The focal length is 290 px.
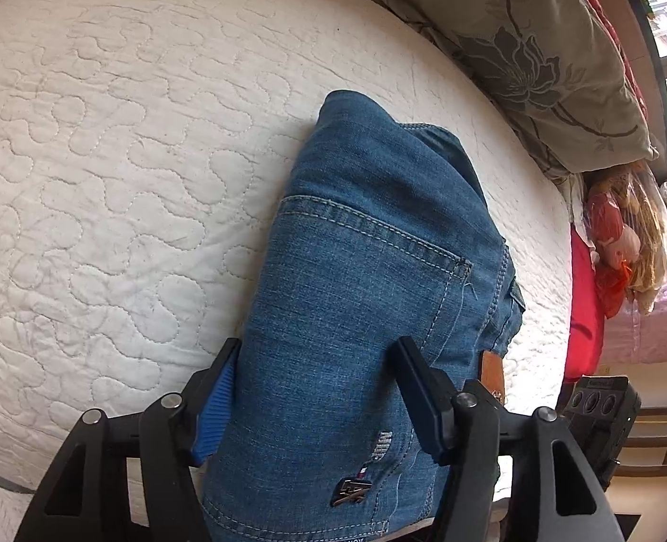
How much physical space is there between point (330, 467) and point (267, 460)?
0.085 ft

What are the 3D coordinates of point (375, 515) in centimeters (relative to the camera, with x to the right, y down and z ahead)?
(2.2, 12.0, 10.6)

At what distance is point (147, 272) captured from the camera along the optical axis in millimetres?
105

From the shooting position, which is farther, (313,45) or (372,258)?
(313,45)

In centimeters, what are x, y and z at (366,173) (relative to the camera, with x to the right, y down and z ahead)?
(1.3, -3.8, 11.0)

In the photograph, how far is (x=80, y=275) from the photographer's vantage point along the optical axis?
0.088 m

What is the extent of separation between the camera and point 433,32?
0.274 meters

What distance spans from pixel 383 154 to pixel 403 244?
3.8cm

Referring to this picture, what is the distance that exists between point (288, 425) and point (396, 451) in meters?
0.055

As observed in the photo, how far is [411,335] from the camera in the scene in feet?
0.386

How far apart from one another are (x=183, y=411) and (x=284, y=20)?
0.242 m

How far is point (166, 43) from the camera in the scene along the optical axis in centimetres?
11.0

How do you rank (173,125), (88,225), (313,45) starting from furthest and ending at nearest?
1. (313,45)
2. (173,125)
3. (88,225)

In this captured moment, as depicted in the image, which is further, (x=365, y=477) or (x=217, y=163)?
(x=217, y=163)

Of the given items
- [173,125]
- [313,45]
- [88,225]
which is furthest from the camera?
[313,45]

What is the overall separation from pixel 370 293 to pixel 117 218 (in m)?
0.110

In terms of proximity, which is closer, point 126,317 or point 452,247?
point 126,317

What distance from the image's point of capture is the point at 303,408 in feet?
0.309

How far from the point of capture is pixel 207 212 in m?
0.122

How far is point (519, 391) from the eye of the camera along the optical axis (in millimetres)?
291

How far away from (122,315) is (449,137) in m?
0.208

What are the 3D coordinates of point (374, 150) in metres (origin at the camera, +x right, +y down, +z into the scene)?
(0.017, -0.049, 0.112)

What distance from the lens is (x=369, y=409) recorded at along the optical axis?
105 mm
